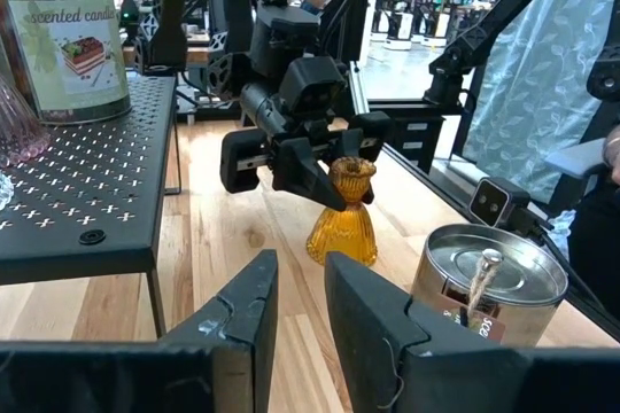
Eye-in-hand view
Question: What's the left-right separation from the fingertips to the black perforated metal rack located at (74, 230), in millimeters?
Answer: left by 90 mm

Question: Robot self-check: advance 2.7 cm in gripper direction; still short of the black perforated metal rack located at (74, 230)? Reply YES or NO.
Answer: YES

